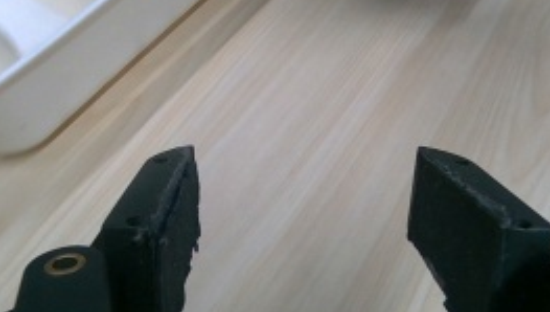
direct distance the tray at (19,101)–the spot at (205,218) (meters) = 0.086
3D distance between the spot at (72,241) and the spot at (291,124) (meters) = 0.108
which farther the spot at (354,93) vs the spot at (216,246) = spot at (354,93)
